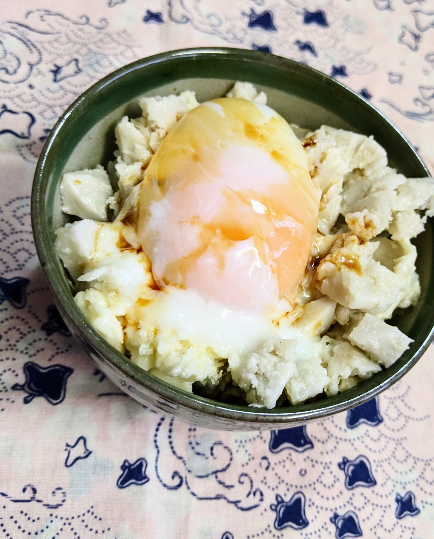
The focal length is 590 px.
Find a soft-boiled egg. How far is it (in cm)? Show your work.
Position in the image: (229, 206)
Endpoints: (224, 98), (234, 310)
Apparent size = √((234 − 224)² + (310 − 98)²) = 212 px
Actual size ≈ 5.4 cm
Depth = focal length × actual size / apparent size = 590 × 5.4 / 212 = 15.0 cm
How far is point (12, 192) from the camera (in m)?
0.17
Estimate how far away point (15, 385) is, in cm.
15.5
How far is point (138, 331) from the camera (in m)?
0.14
